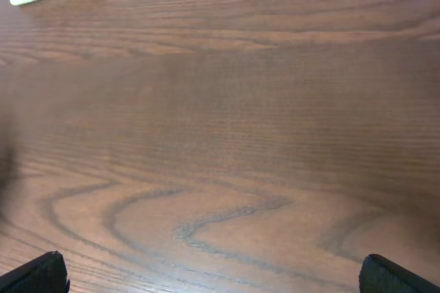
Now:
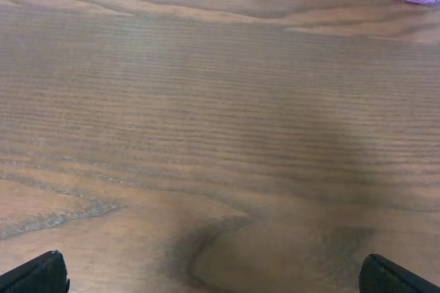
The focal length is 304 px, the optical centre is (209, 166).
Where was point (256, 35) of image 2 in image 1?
[388, 51]
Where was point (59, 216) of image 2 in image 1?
[249, 208]
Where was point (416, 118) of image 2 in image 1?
out of view
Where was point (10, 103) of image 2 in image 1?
[205, 130]
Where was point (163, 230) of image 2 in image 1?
[319, 218]
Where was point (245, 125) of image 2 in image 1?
[379, 137]
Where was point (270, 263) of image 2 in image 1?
[400, 245]
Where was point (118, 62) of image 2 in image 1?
[272, 91]
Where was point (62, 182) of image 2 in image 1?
[247, 185]
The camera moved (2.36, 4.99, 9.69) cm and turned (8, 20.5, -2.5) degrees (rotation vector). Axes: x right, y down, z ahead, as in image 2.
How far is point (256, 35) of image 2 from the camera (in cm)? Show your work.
Match in image 1: (388, 51)
Lens distortion: small
Without the rotation = (388, 51) rotated by (-8, -20.5, 2.5) degrees = (262, 113)
Shift in y = 113 − 35 = 78 px
Pixels from centre = 113 − 166 = -53 px
Depth = (focal length × move down − pixels from centre × move ahead) ÷ shift = (304 × 4.99 − (-53) × 9.69) ÷ 78 = (1516.96 − (-513.57)) ÷ 78 = 2030.53 ÷ 78 = 26.0 cm
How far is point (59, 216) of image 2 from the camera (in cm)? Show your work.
Match in image 1: (249, 208)
Lens distortion: small
Without the rotation = (249, 208) rotated by (-8, -20.5, 2.5) degrees = (135, 253)
Shift in x = 135 − 59 = 76 px
Pixels from centre = 135 − 209 = -74 px
Depth = (focal length × move right − pixels from centre × move ahead) ÷ shift = (304 × 2.36 − (-74) × 9.69) ÷ 76 = (717.44 − (-717.06)) ÷ 76 = 1434.5 ÷ 76 = 18.9 cm
